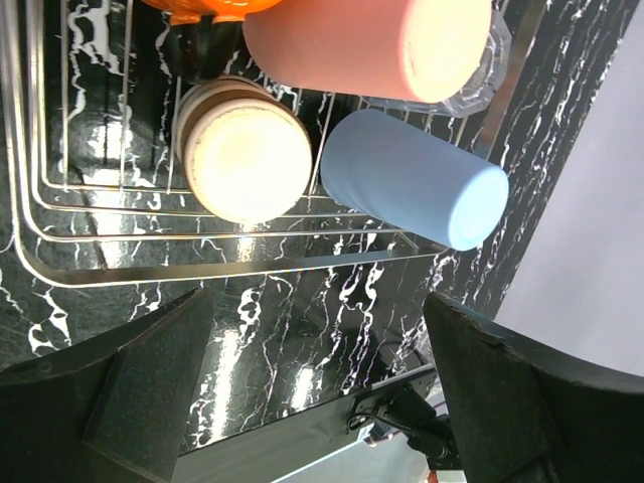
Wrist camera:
sideways move needed to align with the blue cup (metres)? Number only. Use signs: + is right.
Answer:
0.047
Does the ray from the fingers go within 0.04m of the mug at (202, 40)?
Answer:
no
How far left or right should I steer the arm to line up with the dish rack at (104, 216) (metres)? Number only. Use signs: + is right.
Answer:
-0.153
What distance separates the mug at (202, 40) from the camera (metres)? Number only.
Answer:
0.187
Along the gripper's pointing direction, would the blue cup lie beyond a 0.2m advance?
Answer:
no
The dish rack is how far from the camera (metres)? Number only.
Answer:
0.273
